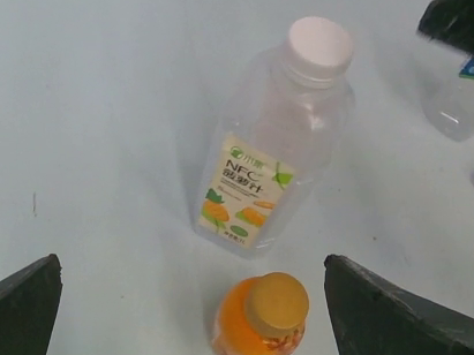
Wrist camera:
In a Cartesian frame with y pointing up over the image, would subtracting the y of the small orange bottle at 261,316 from the y of the white cap at 317,50 give a positive or negative number? Answer: positive
Scanning this photo from bottom to top, which do you reach first, the white cap at 317,50 or the small orange bottle at 261,316? Answer: the small orange bottle
